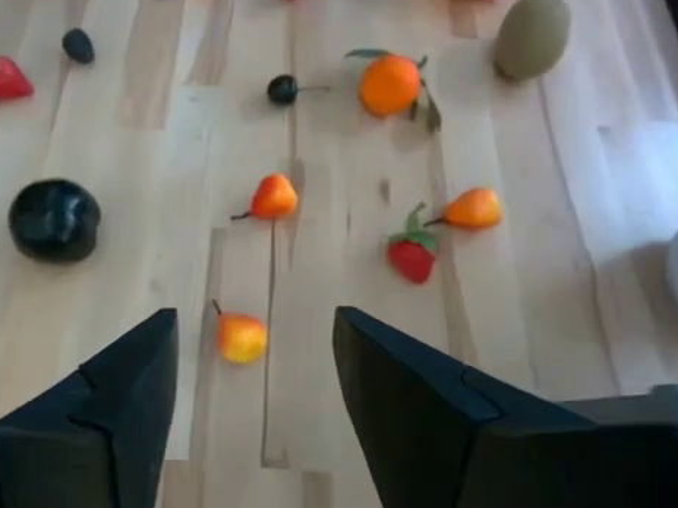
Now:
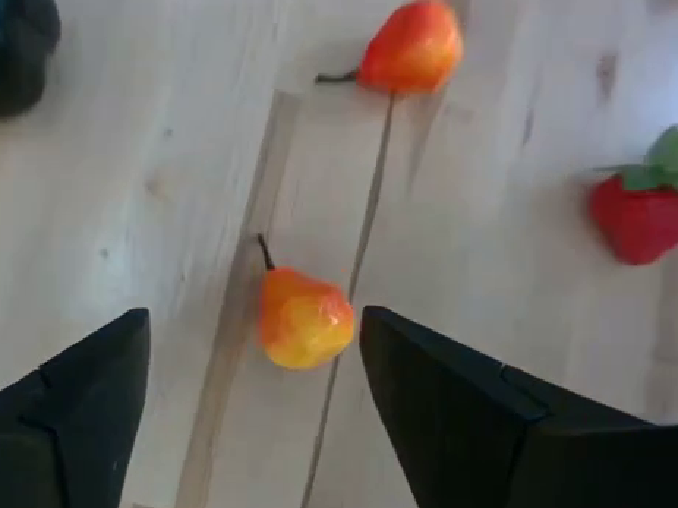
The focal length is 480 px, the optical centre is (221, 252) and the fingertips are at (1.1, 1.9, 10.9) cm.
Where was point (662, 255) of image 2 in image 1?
[429, 277]
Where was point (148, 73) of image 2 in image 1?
[145, 229]
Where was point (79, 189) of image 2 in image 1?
[116, 291]
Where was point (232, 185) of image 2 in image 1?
[196, 276]
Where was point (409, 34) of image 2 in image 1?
[269, 190]
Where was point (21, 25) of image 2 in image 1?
[85, 216]
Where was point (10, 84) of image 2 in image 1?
[82, 242]
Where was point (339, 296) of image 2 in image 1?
[260, 324]
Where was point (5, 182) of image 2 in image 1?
[79, 292]
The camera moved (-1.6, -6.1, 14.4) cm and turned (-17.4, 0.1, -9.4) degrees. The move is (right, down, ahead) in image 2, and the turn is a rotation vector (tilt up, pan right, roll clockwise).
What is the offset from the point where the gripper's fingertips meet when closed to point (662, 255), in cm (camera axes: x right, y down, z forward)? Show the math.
Match in image 1: (429, 277)
Lens distortion: small
Corrected for the turn = (429, 277) rotated by (17.4, -0.1, 9.4) degrees = (437, 164)
Shift in x = 437 - 662 = -225 px
Pixels from centre = 437 - 221 = 216 px
Depth = (focal length × move right - pixels from centre × move ahead) / shift = (480 × (-1.6) - 216 × 14.4) / (-225) = (-768 - 3110.4) / (-225) = -3878.4 / (-225) = 17.2 cm
Right of the camera ≈ 16.1 cm
Down from the camera ≈ 0.1 cm
From the fingertips = (right, down, depth) - fingertips = (16.1, 0.1, 17.2) - (1.1, 1.9, 10.9) = (15.0, -1.8, 6.3) cm
Between the fingers? no
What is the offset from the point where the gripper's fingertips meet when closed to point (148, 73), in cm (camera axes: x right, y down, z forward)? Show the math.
Match in image 1: (145, 229)
Lens distortion: small, but the point shifts too little to triangulate reliably
Estimated depth ≈ 17.4 cm
Right of the camera = (x - centre x) × depth / focal length = (148 - 221) × 17.4 / 480 = -2.6 cm
Down from the camera = (y - centre y) × depth / focal length = (73 - 252) × 17.4 / 480 = -6.5 cm
From the fingertips = (right, down, depth) - fingertips = (-2.6, -6.5, 17.4) - (1.1, 1.9, 10.9) = (-3.7, -8.4, 6.5) cm
Between the fingers? no
